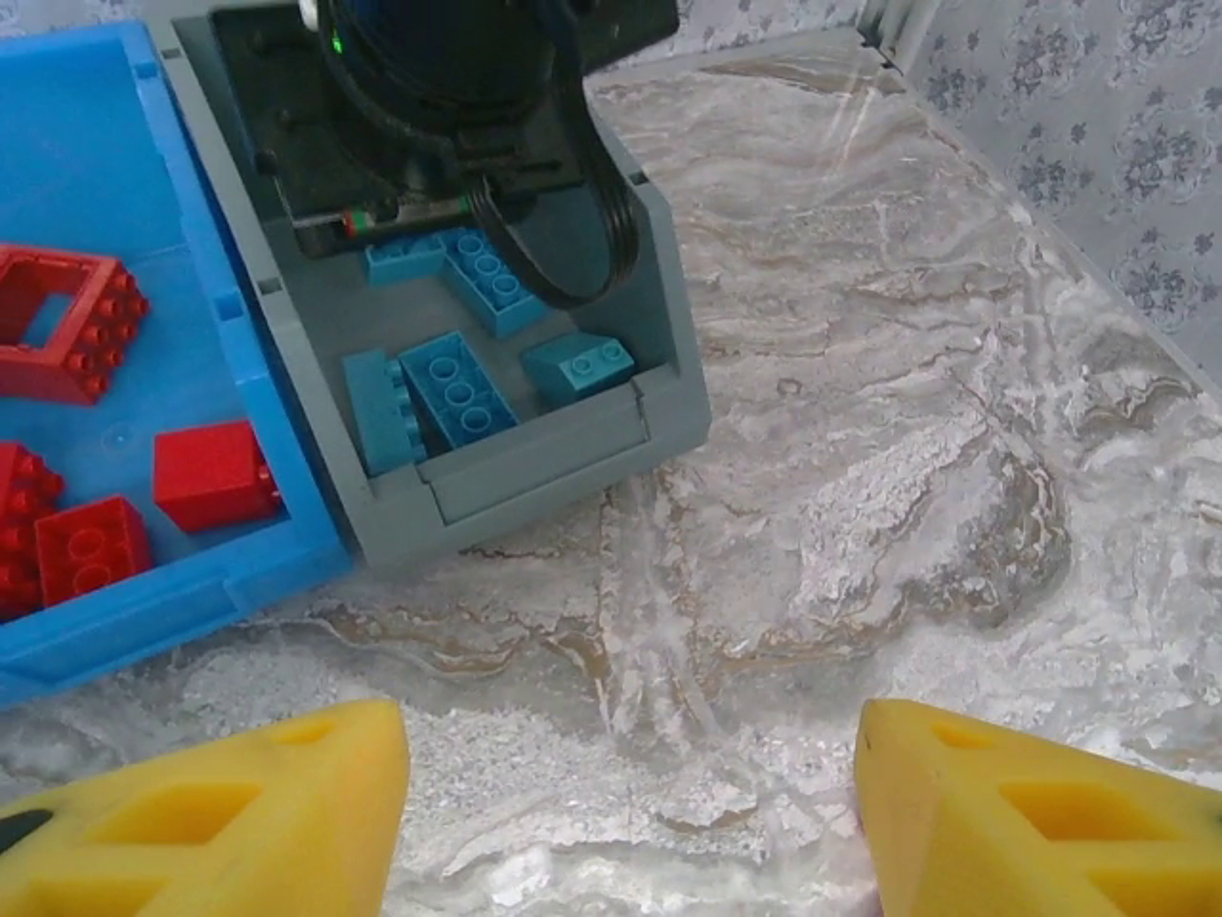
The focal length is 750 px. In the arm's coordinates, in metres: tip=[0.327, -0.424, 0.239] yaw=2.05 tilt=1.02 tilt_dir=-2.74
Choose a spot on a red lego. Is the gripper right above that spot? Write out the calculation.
Red lego: at (69, 371)
Where the gripper would land: (552, 871)
Gap right in the image ≈ -0.222 m
Gap up in the image ≈ 0.184 m
Image right, in the arm's axes = (cos(yaw), sin(yaw)) = (cos(2.05), sin(2.05)) = (-0.461, 0.887)
Image up, in the arm's axes = (-sin(yaw), cos(yaw)) = (-0.887, -0.461)
Move = gap right × image right + gap up × image up = -0.222 × (-0.461, 0.887) + 0.184 × (-0.887, -0.461) = (-0.061, -0.282) m
Target = tip + move = (0.327, -0.424) + (-0.061, -0.282) = (0.266, -0.706) m
Length of the move = √((-0.061)² + (-0.282)²) = 0.289 m
Lined up (within 0.02 m)? 0.289 ≥ 0.02, so no
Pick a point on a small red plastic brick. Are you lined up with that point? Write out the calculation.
Small red plastic brick: at (90, 545)
Where the gripper would land: (552, 871)
Gap right in the image ≈ -0.189 m
Gap up in the image ≈ 0.109 m
Image right, in the arm's axes = (cos(yaw), sin(yaw)) = (cos(2.05), sin(2.05)) = (-0.461, 0.887)
Image up, in the arm's axes = (-sin(yaw), cos(yaw)) = (-0.887, -0.461)
Move = gap right × image right + gap up × image up = -0.189 × (-0.461, 0.887) + 0.109 × (-0.887, -0.461) = (-0.010, -0.218) m
Target = tip + move = (0.327, -0.424) + (-0.010, -0.218) = (0.317, -0.642) m
Length of the move = √((-0.010)² + (-0.218)²) = 0.218 m
Lined up (within 0.02 m)? 0.218 ≥ 0.02, so no
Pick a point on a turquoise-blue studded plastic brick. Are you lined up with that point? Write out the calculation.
Turquoise-blue studded plastic brick: at (451, 386)
Where the gripper would land: (552, 871)
Gap right in the image ≈ -0.058 m
Gap up in the image ≈ 0.190 m
Image right, in the arm's axes = (cos(yaw), sin(yaw)) = (cos(2.05), sin(2.05)) = (-0.461, 0.887)
Image up, in the arm's axes = (-sin(yaw), cos(yaw)) = (-0.887, -0.461)
Move = gap right × image right + gap up × image up = -0.058 × (-0.461, 0.887) + 0.190 × (-0.887, -0.461) = (-0.142, -0.139) m
Target = tip + move = (0.327, -0.424) + (-0.142, -0.139) = (0.185, -0.563) m
Length of the move = √((-0.142)² + (-0.139)²) = 0.199 m
Lined up (within 0.02 m)? 0.199 ≥ 0.02, so no
